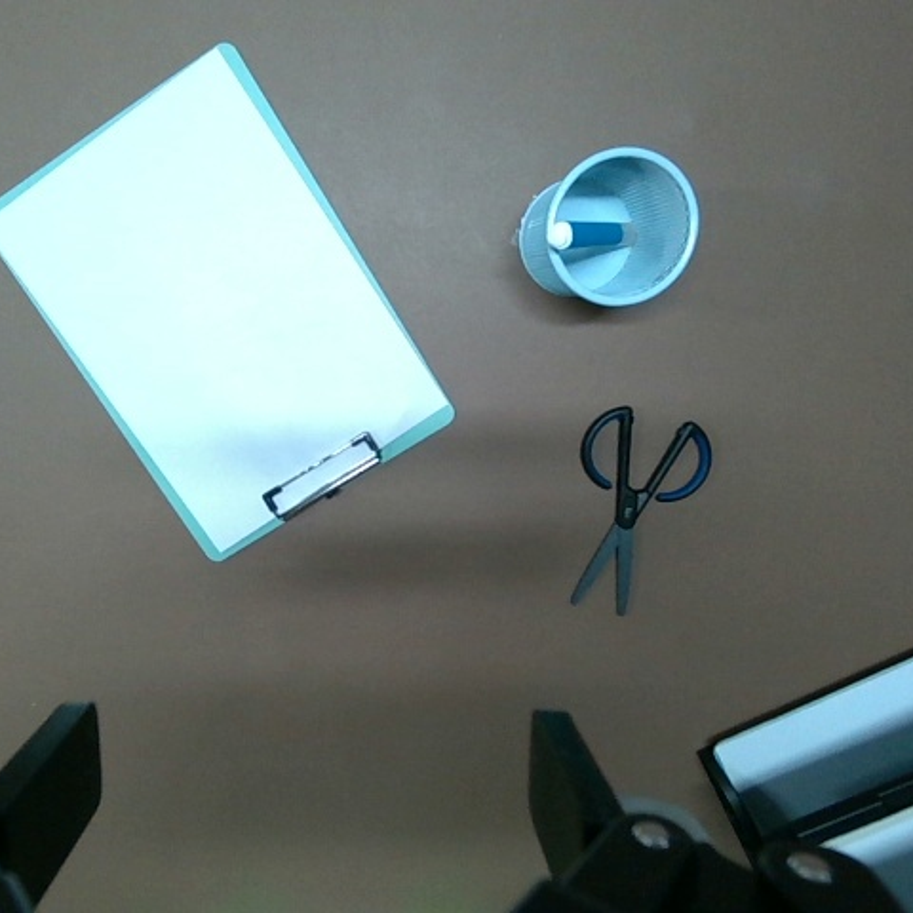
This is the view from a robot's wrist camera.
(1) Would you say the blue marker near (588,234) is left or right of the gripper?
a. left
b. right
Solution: b
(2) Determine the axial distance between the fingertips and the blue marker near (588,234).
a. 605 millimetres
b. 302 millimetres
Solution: b
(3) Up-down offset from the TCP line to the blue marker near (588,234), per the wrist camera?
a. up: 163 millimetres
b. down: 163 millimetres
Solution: a
